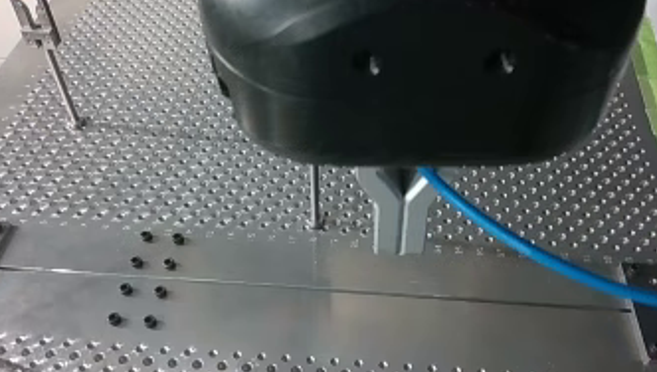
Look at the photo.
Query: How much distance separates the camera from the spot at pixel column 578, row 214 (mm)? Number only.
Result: 595
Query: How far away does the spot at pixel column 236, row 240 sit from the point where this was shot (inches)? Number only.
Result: 22.7
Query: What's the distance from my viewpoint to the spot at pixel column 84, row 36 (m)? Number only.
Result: 0.813
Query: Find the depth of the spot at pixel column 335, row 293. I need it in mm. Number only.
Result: 535
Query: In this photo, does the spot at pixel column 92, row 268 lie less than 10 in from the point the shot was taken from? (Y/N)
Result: N
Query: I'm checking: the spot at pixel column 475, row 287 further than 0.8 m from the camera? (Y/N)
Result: N
